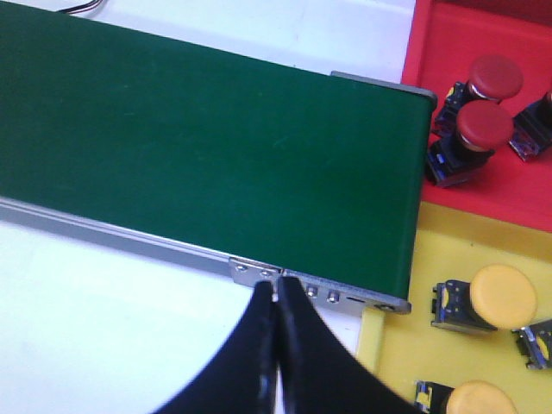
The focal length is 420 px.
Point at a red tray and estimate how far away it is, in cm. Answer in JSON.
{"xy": [453, 32], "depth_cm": 41.7}
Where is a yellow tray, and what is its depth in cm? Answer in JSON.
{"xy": [405, 351], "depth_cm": 30.5}
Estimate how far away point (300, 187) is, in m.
0.277
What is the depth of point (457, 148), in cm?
31.2
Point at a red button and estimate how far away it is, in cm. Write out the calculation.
Location: (497, 78)
Edge pixels: (469, 77), (523, 77)
Apparent size = 523 - 469 = 54 px
Physical size ~ 3.7 cm
Depth = focal length * physical size / apparent size = 420 * 3.7 / 54 = 28.8 cm
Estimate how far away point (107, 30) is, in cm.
31.8
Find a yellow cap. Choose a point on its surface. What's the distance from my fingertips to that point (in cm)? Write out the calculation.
Where the fingertips would meet: pixel (284, 313), depth ~ 11.7 cm
Yellow cap: pixel (503, 295), depth ~ 24.6 cm
Ahead = object depth - fingertip depth = 24.6 - 11.7 = 12.9 cm
Right of the fingertips ~ 12.9 cm
Down from the fingertips ~ 2.5 cm
Total distance = sqrt(ahead**2 + right**2 + down**2) = sqrt(12.9**2 + 12.9**2 + 2.5**2) = 18.4 cm
